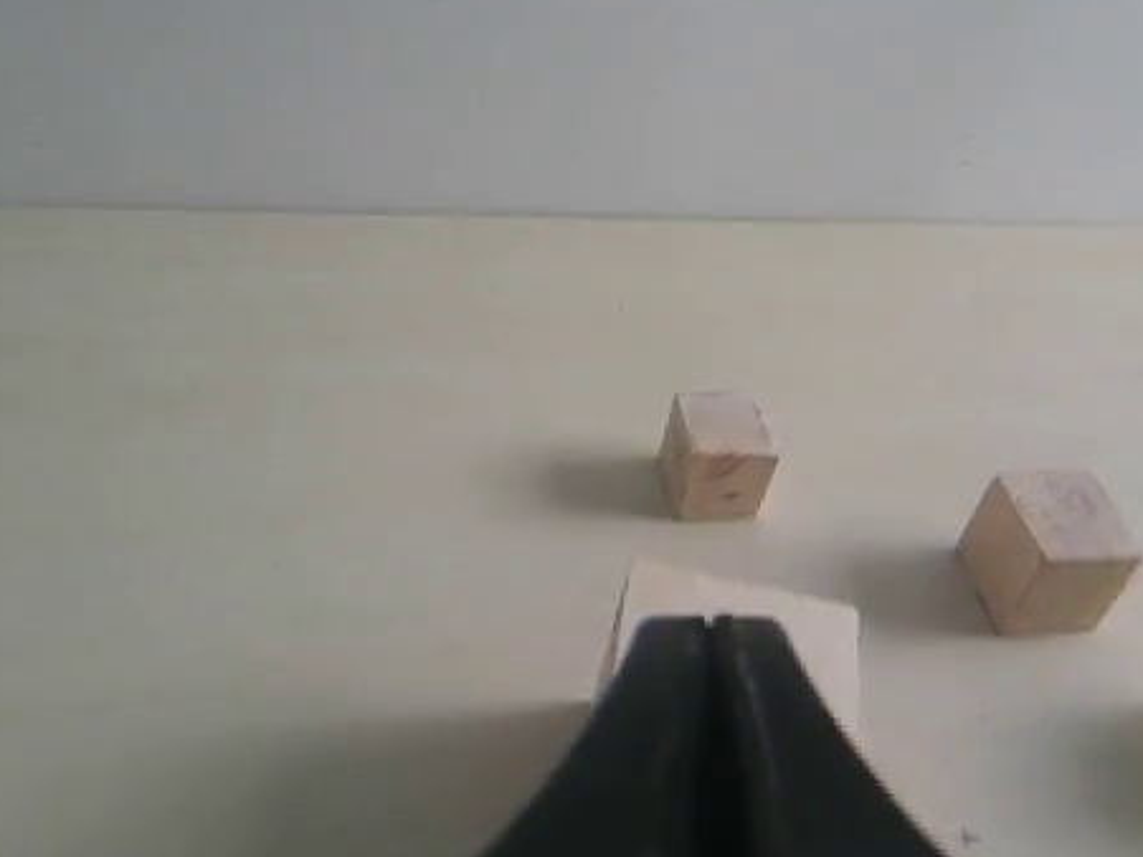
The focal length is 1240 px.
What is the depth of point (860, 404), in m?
0.639
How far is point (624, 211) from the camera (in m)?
0.714
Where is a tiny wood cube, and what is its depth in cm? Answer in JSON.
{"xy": [1047, 548], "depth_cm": 51.5}
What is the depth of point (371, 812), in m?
0.419
